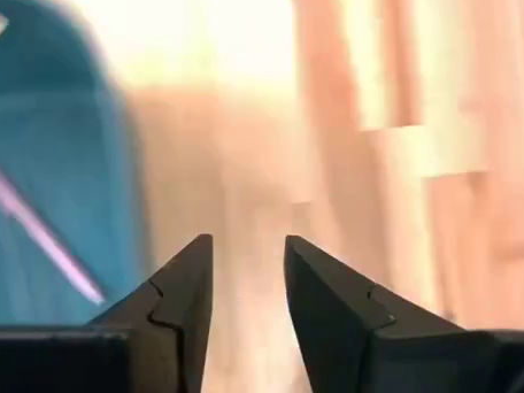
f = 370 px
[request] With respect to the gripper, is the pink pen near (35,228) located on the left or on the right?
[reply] left
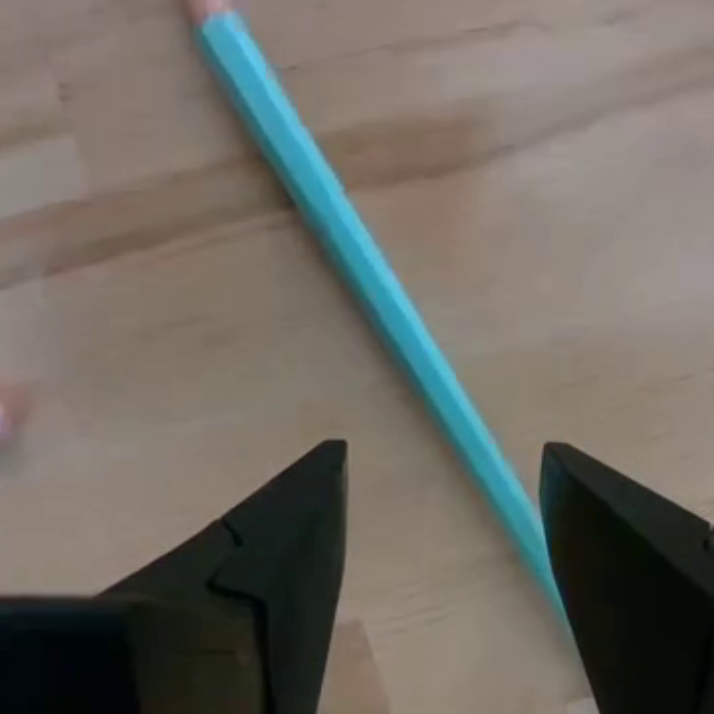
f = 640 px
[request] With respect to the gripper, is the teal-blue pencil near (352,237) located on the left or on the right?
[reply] left
